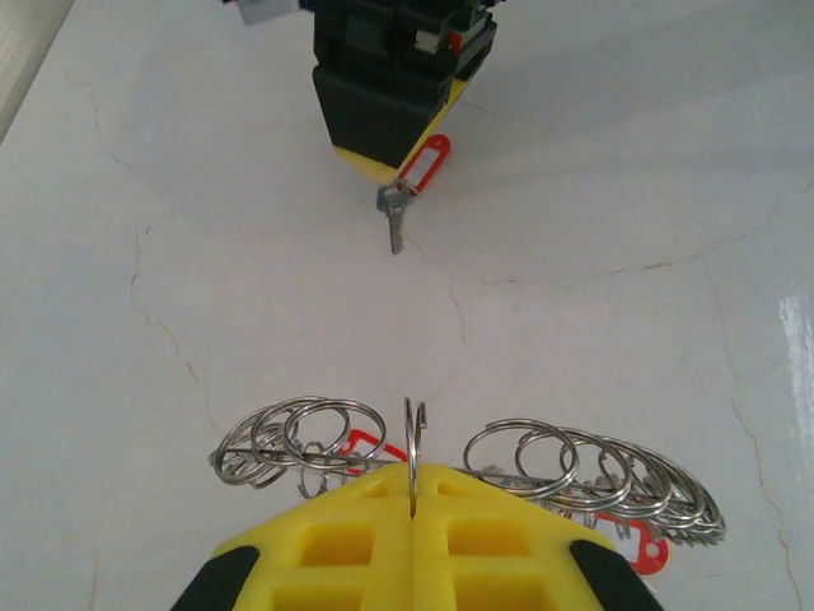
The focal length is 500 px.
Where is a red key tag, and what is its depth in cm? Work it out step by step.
Position in the image: (420, 171)
Edge pixels: (408, 185), (445, 136)
Apparent size = √((445 - 408)² + (185 - 136)²) = 61 px
Real size ≈ 4.3 cm
Distance = focal length · real size / apparent size = 500 · 4.3 / 61 = 35.2 cm
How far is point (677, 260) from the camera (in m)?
0.264
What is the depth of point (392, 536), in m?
0.066
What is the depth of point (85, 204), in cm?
42.2
